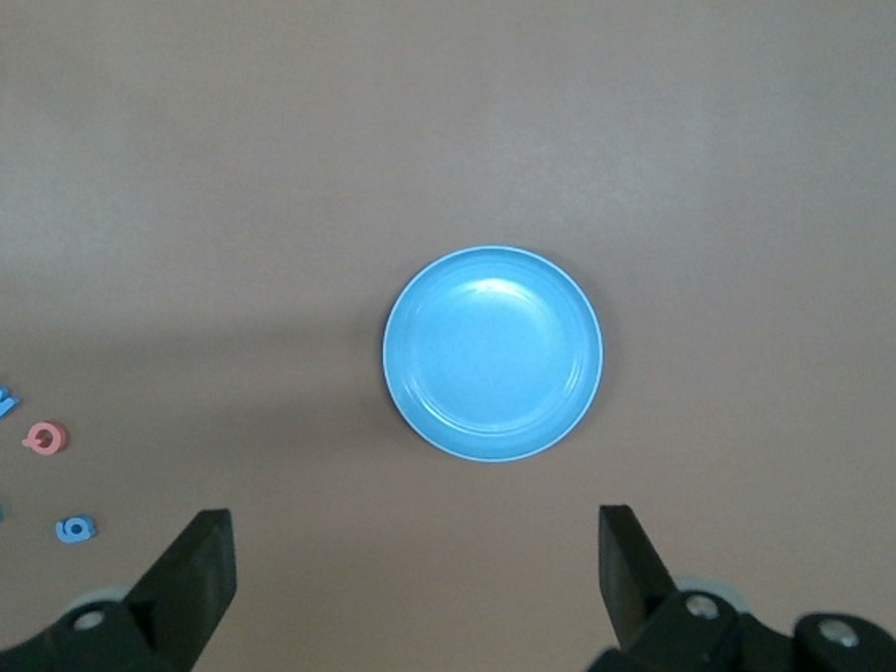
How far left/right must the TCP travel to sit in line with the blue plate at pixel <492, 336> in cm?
4.6 centimetres to the right
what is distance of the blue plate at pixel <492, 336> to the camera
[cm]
57.4 centimetres
